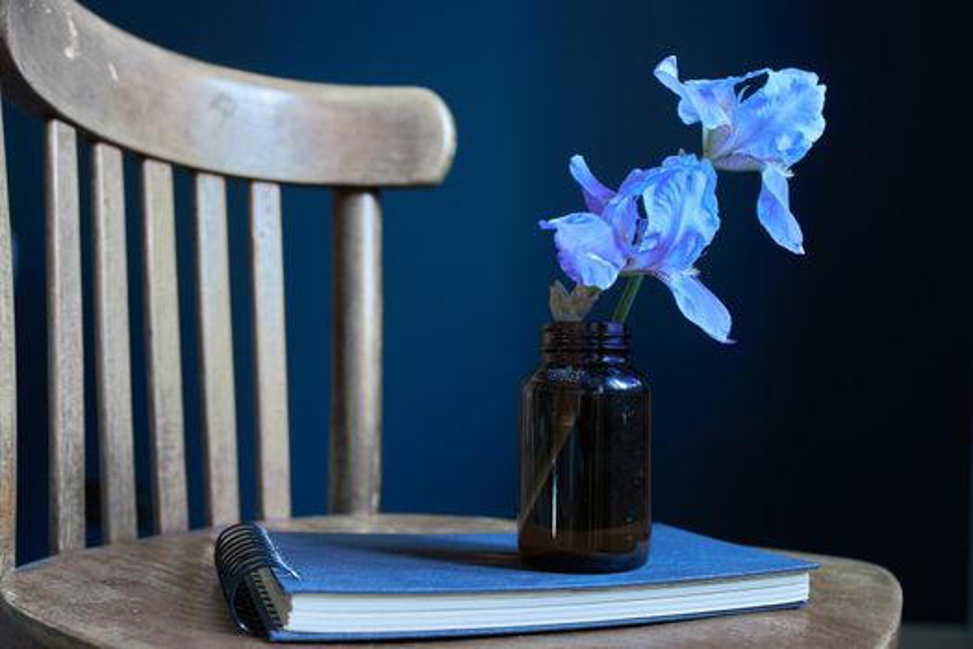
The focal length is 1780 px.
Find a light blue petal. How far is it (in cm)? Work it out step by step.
Position in the image: (677, 214)
Edges: (662, 267), (694, 156)
Span in the image = sqrt((694 - 662)^2 + (267 - 156)^2) = 116 px
Physical span: about 4.9 cm
Depth = focal length * physical span / span in the image = 1780 * 4.9 / 116 = 75.2 cm
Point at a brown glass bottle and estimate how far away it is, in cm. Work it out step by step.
Position in the image: (584, 453)
Edges: (584, 572), (586, 323)
Span in the image = sqrt((586 - 584)^2 + (572 - 323)^2) = 249 px
Physical span: about 10.8 cm
Depth = focal length * physical span / span in the image = 1780 * 10.8 / 249 = 77.2 cm
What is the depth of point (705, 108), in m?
0.764
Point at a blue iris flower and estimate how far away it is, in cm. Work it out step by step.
Position in the image: (757, 132)
Edges: (673, 56), (803, 251)
Span in the image = sqrt((803 - 673)^2 + (251 - 56)^2) = 234 px
Physical span: about 10.1 cm
Depth = focal length * physical span / span in the image = 1780 * 10.1 / 234 = 76.8 cm
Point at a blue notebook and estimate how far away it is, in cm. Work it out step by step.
Position in the image: (477, 585)
Edges: (221, 579), (805, 585)
Span in the image = sqrt((805 - 221)^2 + (585 - 579)^2) = 584 px
Physical span: about 24.4 cm
Depth = focal length * physical span / span in the image = 1780 * 24.4 / 584 = 74.4 cm
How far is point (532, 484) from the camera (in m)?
0.787
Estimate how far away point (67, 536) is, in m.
0.962
